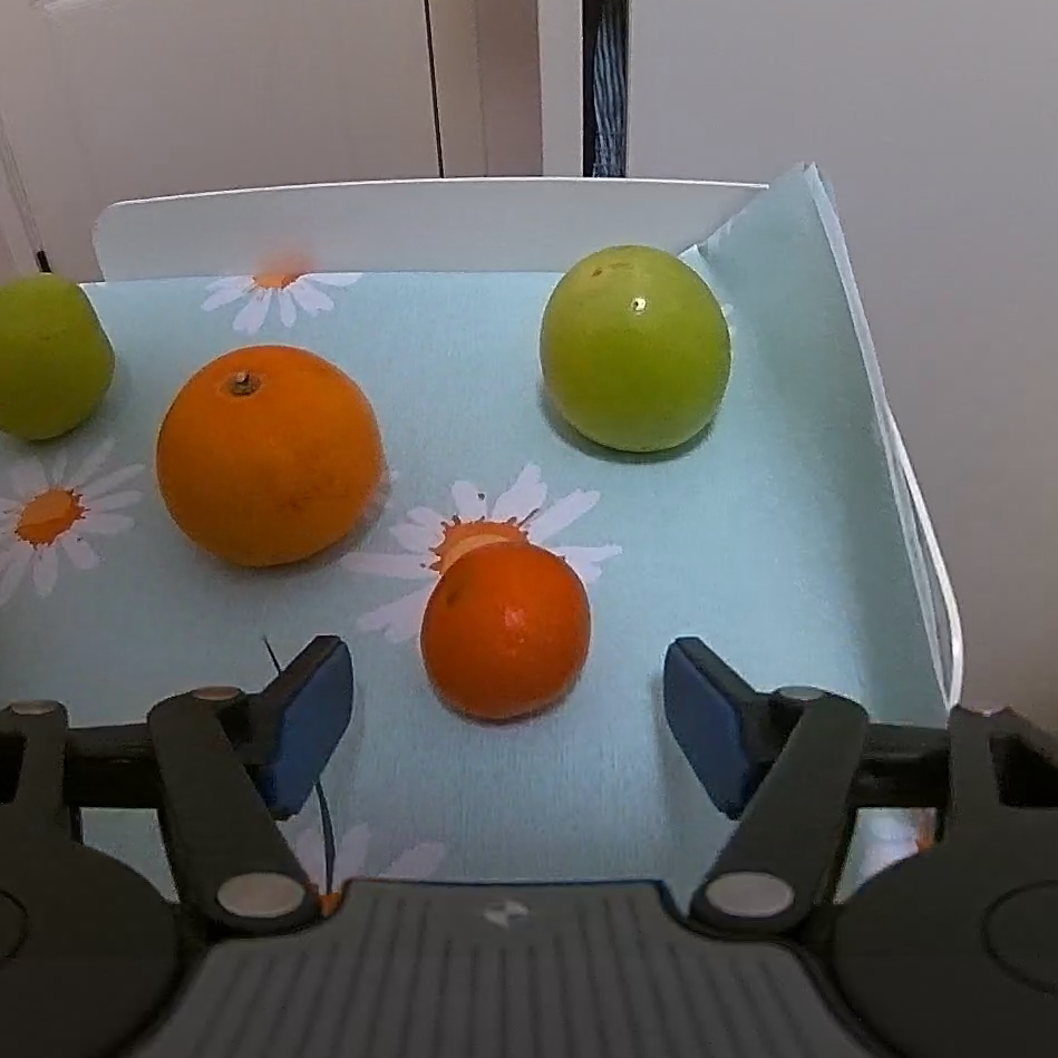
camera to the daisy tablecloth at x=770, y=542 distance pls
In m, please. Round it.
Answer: about 0.20 m
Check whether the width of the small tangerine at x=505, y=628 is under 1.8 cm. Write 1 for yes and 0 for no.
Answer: 0
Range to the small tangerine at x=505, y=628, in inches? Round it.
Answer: about 6 in
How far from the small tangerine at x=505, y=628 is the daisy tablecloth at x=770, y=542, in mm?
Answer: about 81 mm
